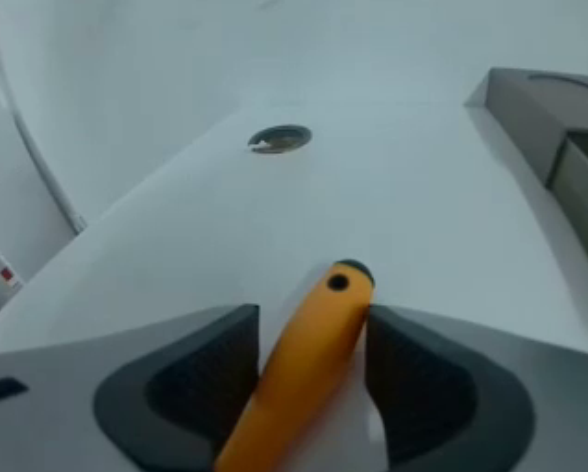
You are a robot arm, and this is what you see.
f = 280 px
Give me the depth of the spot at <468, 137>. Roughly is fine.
Approx. 23 cm.

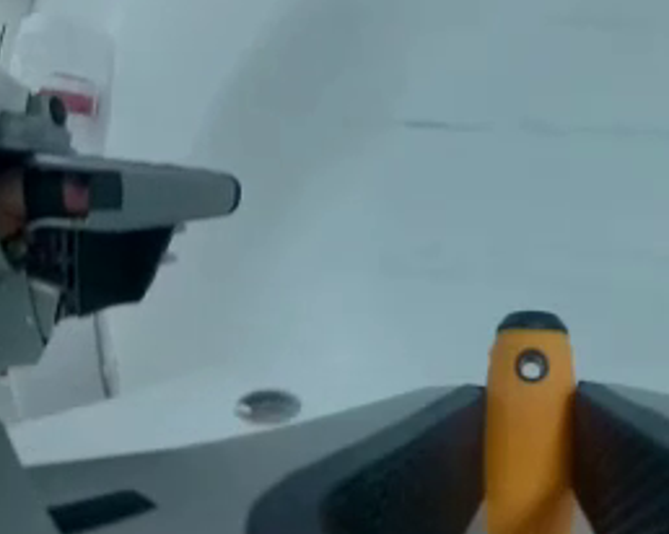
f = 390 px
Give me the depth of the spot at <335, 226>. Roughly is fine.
Approx. 48 cm.

